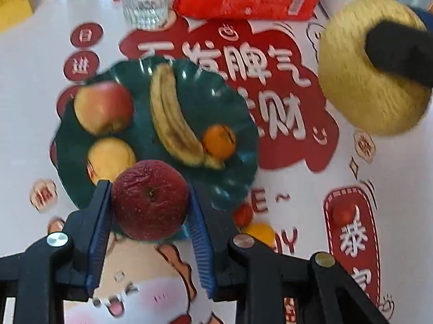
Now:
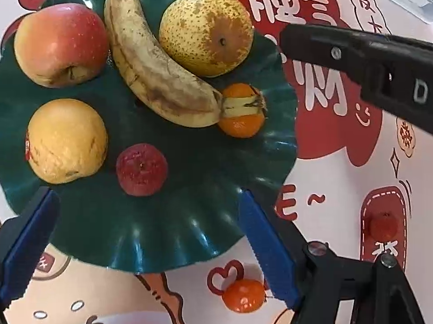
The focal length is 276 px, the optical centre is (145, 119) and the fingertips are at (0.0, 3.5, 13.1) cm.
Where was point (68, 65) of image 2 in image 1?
[110, 121]
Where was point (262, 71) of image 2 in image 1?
[231, 118]
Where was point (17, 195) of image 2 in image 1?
[81, 199]
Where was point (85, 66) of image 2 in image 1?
[120, 122]
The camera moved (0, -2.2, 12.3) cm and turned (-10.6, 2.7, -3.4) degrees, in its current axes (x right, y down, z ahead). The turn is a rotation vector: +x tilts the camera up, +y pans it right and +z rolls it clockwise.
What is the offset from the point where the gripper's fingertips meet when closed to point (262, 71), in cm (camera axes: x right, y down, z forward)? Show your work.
Match in image 1: (231, 118)
Lens distortion: too large to triangulate
Depth by eye ~ 21.3 cm
Right of the camera ~ 9.7 cm
Down from the camera ~ -4.0 cm
From the fingertips = (right, down, depth) - fingertips = (9.7, -4.0, 21.3) - (0.0, 3.5, 13.1) = (9.7, -7.5, 8.2) cm
Would the fingertips close on that exact spot? no
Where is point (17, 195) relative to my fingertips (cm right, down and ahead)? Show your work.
Match in image 1: (81, 199)
Lens distortion: large, but it has little effect on this depth
Without the rotation = (81, 199) rotated by (10.6, -2.7, 3.4) degrees = (66, 142)
Parallax in y = 142 - 195 = -53 px
Pixels from centre = 142 - 119 = 23 px
Depth = (focal length * move down - pixels from centre * move ahead) / parallax = (276 * (-2.2) - 23 * 12.3) / (-53) = (-607.2 - 282.9) / (-53) = -890.1 / (-53) = 16.8 cm
Right of the camera ~ -8.7 cm
Down from the camera ~ 5.1 cm
From the fingertips = (right, down, depth) - fingertips = (-8.7, 5.1, 16.8) - (0.0, 3.5, 13.1) = (-8.7, 1.6, 3.7) cm
Would the fingertips close on that exact spot? no
